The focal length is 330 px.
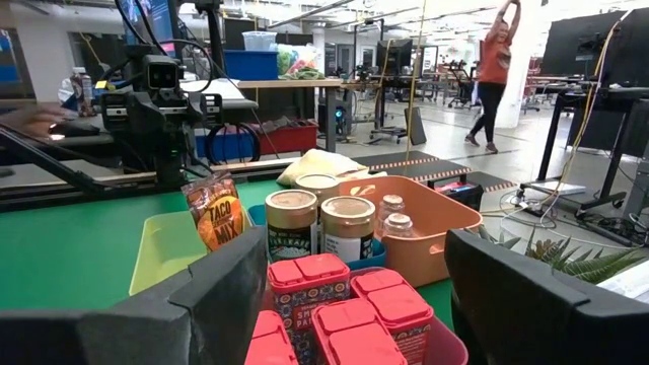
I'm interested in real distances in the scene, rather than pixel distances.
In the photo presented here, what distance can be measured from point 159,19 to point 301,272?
3.342 feet

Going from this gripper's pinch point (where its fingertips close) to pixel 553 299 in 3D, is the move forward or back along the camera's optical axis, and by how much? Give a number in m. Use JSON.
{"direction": "back", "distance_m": 0.046}

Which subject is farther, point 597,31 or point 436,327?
point 597,31

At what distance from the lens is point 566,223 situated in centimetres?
280.7

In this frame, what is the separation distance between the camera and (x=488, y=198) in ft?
10.86

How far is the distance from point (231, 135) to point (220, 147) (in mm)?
107

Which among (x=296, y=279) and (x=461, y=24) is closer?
(x=296, y=279)

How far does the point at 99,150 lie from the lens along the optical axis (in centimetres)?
95.6

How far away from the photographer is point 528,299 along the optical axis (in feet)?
0.23

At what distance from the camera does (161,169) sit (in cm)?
69.8

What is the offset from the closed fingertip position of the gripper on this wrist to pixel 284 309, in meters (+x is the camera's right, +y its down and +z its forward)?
(-0.046, 0.079, 0.146)

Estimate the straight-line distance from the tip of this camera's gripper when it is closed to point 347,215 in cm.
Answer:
23.2

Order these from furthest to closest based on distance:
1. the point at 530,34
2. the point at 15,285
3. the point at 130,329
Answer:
the point at 530,34, the point at 15,285, the point at 130,329

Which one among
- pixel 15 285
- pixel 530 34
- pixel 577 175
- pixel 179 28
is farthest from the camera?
pixel 530 34

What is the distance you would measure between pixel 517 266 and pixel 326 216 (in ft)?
0.90

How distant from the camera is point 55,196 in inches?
25.57

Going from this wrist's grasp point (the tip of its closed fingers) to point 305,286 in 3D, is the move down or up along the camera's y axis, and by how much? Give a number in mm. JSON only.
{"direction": "down", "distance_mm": 61}

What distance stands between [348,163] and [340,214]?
15.32 inches

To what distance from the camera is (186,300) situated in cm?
6.1

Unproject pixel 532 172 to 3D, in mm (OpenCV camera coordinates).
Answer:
(2469, -140, 3987)

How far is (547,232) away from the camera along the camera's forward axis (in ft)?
8.66

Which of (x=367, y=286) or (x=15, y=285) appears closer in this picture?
(x=367, y=286)

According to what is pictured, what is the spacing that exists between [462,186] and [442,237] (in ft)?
6.96

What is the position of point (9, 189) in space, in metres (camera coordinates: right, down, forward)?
(-0.651, 0.010, 0.666)

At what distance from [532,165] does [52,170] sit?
4818mm

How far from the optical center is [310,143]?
322.4 cm

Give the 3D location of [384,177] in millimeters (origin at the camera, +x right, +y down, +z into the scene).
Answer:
(95, -11, 567)
